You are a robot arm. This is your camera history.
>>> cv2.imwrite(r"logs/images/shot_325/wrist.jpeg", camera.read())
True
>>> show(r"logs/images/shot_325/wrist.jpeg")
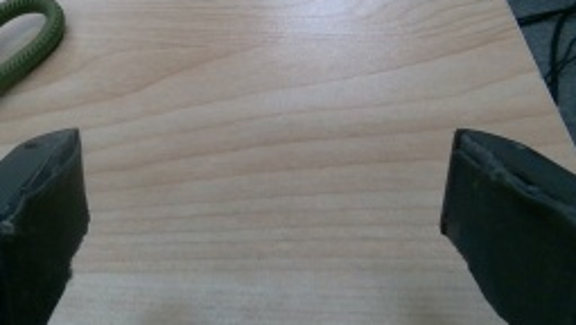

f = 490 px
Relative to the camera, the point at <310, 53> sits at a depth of 0.167 m.
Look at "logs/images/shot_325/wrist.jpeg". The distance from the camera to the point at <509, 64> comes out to 0.162 m.
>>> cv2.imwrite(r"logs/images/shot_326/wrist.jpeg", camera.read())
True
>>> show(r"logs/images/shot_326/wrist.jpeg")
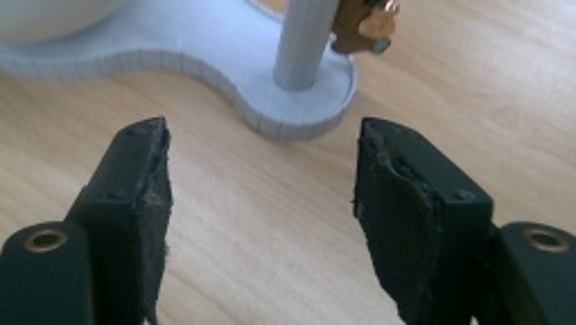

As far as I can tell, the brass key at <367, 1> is 0.189 m from the camera.
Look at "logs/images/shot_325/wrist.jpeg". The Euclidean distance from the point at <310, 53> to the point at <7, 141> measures 0.104 m.
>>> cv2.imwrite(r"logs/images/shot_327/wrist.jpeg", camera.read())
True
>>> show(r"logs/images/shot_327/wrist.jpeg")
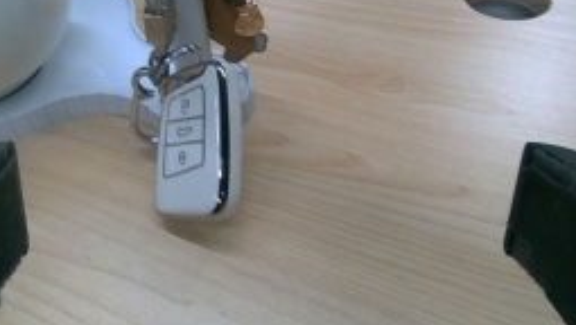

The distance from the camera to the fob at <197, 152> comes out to 0.210 m.
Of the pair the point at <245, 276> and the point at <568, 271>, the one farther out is the point at <245, 276>.
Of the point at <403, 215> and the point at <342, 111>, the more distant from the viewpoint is the point at <342, 111>.
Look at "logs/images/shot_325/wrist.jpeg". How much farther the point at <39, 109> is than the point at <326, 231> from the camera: 0.028 m.
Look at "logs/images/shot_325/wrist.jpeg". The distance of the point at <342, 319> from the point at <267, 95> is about 0.072 m.
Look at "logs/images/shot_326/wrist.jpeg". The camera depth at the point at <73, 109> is 0.221 m.
